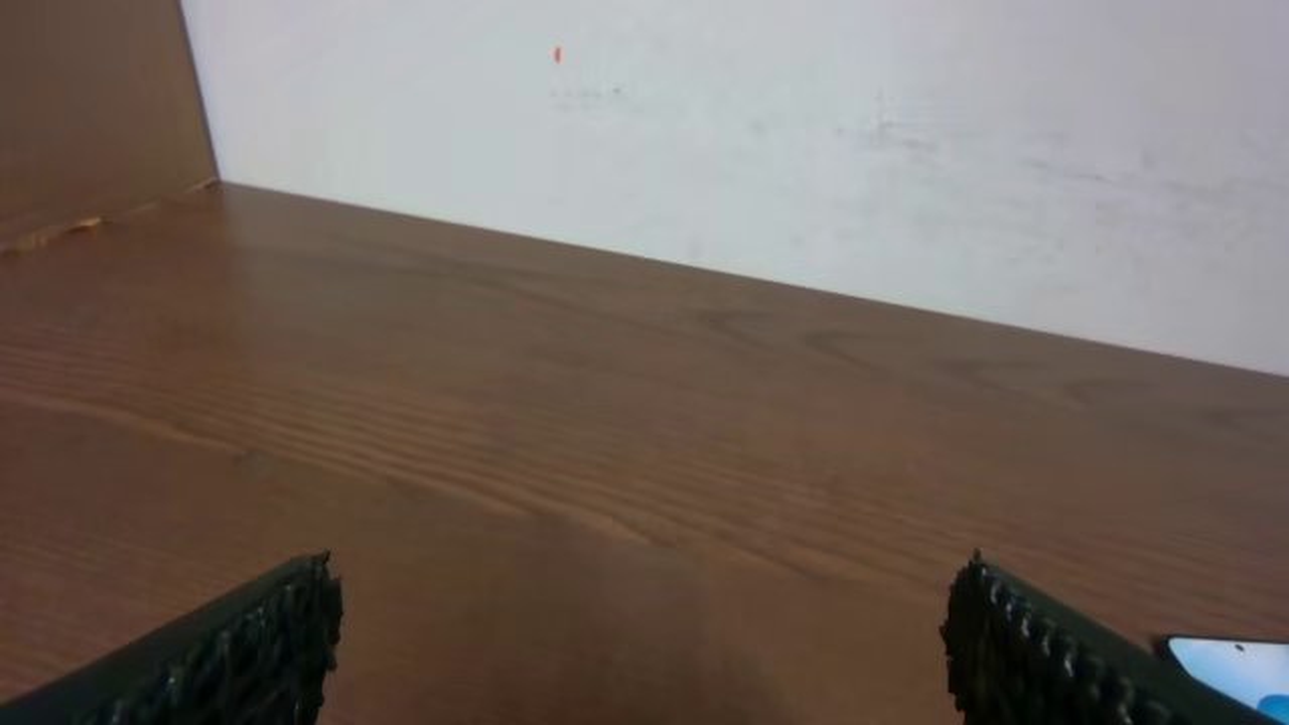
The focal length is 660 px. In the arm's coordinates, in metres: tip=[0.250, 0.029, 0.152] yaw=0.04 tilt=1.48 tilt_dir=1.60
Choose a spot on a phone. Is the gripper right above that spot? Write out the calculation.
Phone: at (1237, 665)
Going straight down, the gripper lands: below the image
Offset right in the image ≈ 0.286 m
Offset up in the image ≈ 0.114 m
Image right, in the arm's axes = (cos(yaw), sin(yaw)) = (cos(0.04), sin(0.04)) = (0.999, 0.040)
Image up, in the arm's axes = (-sin(yaw), cos(yaw)) = (-0.040, 0.999)
Move = offset right * image right + offset up * image up = 0.286 * (0.999, 0.040) + 0.114 * (-0.040, 0.999) = (0.281, 0.125) m
Target = tip + move = (0.250, 0.029) + (0.281, 0.125) = (0.531, 0.154) m
Distance to move = sqrt(0.281^2 + 0.125^2) = 0.308 m
Lined up (within 0.02 m)? 0.308 >= 0.02, so no
